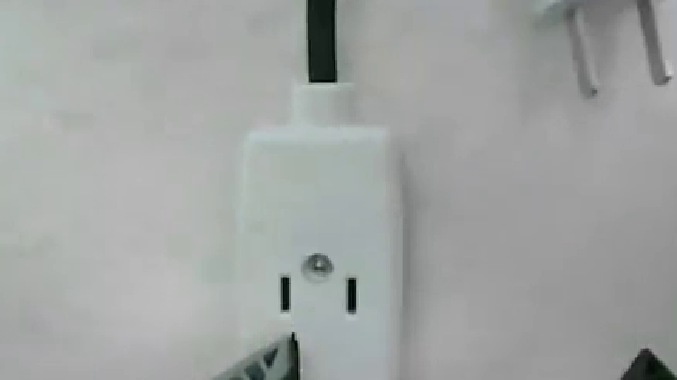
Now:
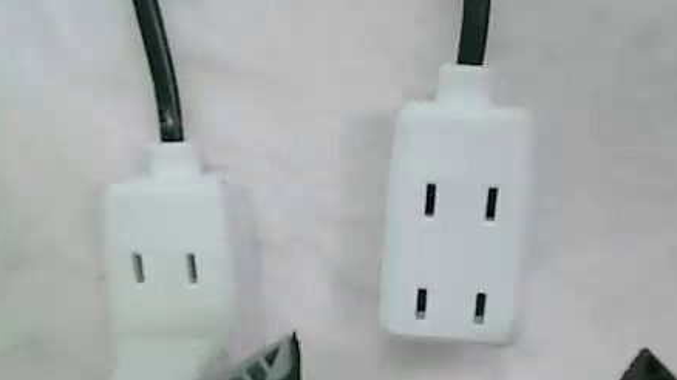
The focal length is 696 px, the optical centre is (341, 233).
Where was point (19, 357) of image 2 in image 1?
out of view
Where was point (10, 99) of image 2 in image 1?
out of view
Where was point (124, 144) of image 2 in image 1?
out of view
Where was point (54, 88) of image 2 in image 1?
out of view
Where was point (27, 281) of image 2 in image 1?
out of view
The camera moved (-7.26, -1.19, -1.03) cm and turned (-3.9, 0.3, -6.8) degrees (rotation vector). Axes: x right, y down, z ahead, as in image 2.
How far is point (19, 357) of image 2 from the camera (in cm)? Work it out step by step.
Same point in image 1: out of view, so can't triangulate
Depth by eye ≈ 18.8 cm
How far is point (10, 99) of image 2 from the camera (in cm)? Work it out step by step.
Same point in image 1: out of view, so can't triangulate
Depth by eye ≈ 16.8 cm
